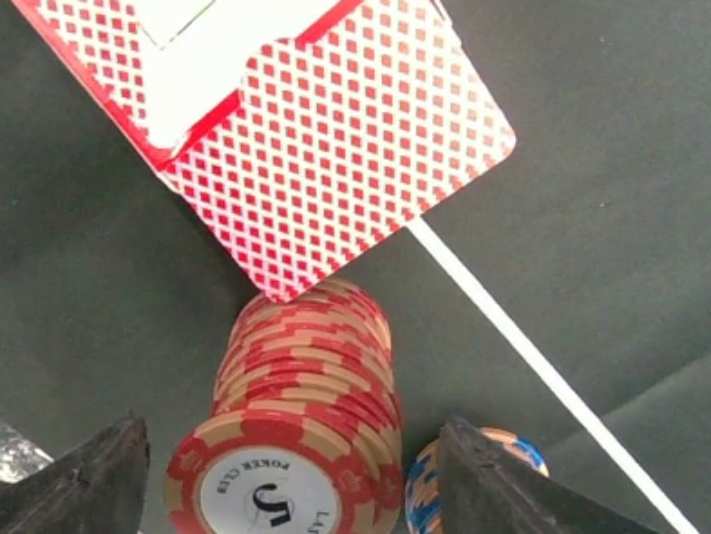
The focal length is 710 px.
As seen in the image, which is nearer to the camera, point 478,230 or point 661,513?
point 478,230

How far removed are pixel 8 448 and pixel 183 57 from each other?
0.473 ft

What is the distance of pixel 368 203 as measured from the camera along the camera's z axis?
0.504 feet

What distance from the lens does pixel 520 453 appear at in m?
0.193

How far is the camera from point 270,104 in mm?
146

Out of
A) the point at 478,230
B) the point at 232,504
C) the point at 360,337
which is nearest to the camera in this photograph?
the point at 232,504

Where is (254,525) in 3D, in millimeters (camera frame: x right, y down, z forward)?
(-19, 49, 130)

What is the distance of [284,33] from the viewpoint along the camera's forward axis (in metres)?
0.141

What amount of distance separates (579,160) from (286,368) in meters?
0.085

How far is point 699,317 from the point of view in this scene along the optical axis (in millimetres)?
183

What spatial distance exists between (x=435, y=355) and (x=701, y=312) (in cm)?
6.6

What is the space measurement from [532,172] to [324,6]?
63 millimetres

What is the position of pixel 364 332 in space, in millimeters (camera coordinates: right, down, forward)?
(2, 15, 159)

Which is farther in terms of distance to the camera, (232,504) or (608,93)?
(608,93)

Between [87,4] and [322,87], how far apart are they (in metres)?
0.048

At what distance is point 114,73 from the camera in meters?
0.143

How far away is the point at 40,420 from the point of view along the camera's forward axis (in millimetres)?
202

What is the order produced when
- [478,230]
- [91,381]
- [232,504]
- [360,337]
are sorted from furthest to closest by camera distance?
1. [91,381]
2. [478,230]
3. [360,337]
4. [232,504]

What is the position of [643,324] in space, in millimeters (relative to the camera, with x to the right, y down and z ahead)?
(72, 15, 185)

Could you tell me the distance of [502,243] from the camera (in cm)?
17.7

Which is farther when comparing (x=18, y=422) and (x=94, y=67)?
(x=18, y=422)

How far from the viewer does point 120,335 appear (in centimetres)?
19.1
